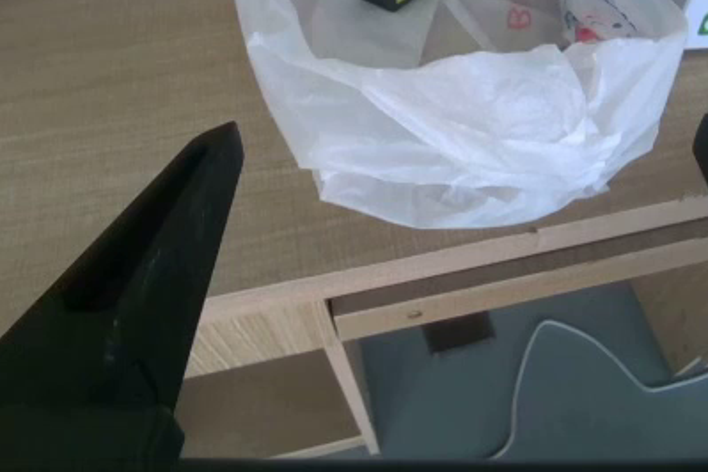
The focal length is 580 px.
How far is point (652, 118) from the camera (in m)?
0.273
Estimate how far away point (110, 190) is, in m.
0.320
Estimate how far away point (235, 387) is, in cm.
78.9
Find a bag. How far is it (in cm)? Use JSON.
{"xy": [469, 107], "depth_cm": 22.8}
